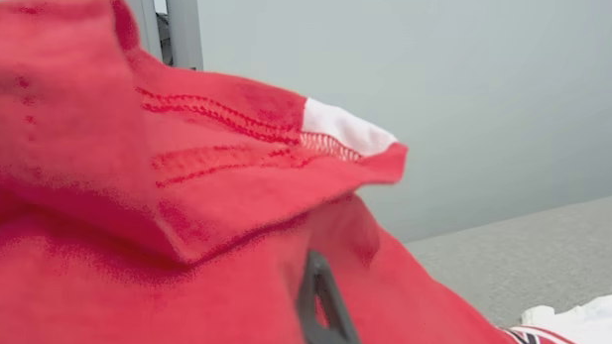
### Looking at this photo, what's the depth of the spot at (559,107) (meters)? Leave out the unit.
0.88

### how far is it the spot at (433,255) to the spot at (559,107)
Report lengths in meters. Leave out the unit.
0.54

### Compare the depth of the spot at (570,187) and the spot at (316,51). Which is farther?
spot at (570,187)

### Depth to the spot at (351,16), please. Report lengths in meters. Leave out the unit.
0.66

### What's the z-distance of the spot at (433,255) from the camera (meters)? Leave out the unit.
0.49

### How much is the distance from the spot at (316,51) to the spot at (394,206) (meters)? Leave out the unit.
0.30

